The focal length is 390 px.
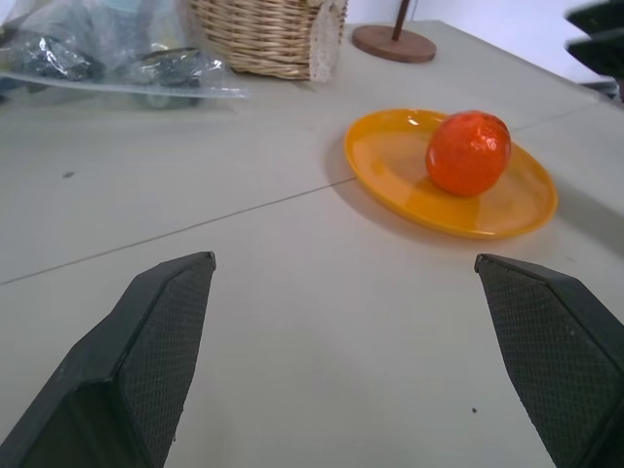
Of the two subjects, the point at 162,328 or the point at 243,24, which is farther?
the point at 243,24

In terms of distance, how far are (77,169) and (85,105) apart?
109mm

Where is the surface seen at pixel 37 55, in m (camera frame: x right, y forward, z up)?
(-0.236, 0.326, 0.155)

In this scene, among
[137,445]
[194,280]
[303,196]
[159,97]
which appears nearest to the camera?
[137,445]

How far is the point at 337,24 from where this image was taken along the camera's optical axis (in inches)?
17.67

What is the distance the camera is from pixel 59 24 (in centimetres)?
34.5

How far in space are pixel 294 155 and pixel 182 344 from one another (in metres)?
0.291

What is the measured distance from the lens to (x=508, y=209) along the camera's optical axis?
1.087ft

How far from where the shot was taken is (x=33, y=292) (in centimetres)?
21.5

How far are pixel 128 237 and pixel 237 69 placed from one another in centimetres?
27.9

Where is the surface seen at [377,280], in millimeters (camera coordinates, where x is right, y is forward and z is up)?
(43, 258, -30)

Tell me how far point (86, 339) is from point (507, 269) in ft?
0.284

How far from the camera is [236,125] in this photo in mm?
380

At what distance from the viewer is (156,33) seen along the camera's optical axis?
1.300ft

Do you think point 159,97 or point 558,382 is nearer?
point 558,382

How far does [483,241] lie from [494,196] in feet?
0.209

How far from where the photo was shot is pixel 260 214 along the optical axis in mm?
291

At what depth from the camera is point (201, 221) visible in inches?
10.89

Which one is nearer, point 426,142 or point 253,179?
point 253,179

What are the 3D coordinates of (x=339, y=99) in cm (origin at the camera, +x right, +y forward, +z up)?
(3.1, 45.0, 15.9)

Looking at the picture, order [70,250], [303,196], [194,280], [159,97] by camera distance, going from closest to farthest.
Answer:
[194,280] → [70,250] → [303,196] → [159,97]

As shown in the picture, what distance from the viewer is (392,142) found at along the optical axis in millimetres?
384
